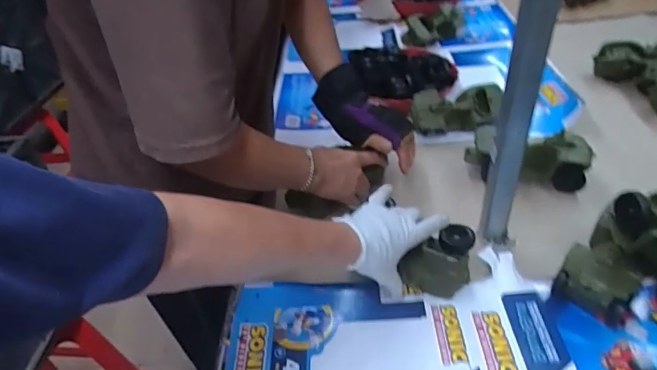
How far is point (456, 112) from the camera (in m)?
0.84
